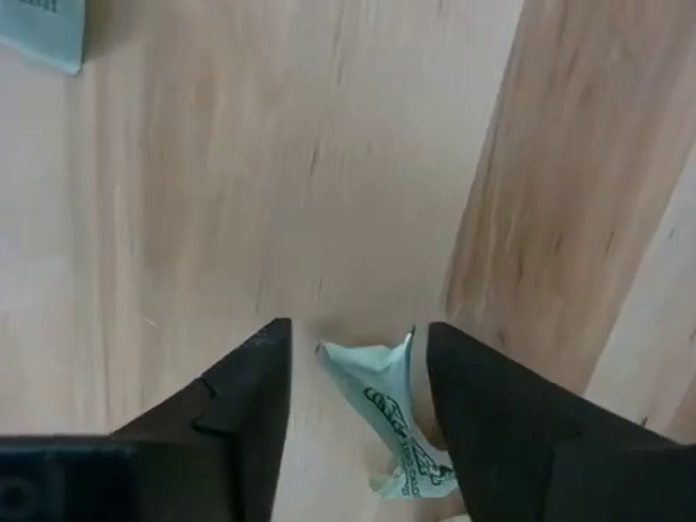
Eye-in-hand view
the spot at 57,197 distance from lens = 0.103 metres
the spot at 514,181 depth value = 0.106 metres
real distance the spot at 338,329 to the spot at 427,52 = 0.065 metres
measured depth of the spot at 338,329 = 0.117 metres
camera distance the spot at 55,396 minus the spot at 427,52 = 0.024 metres
lens-to-spot at 303,257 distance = 0.110 metres
the spot at 44,160 depth value = 0.101 metres
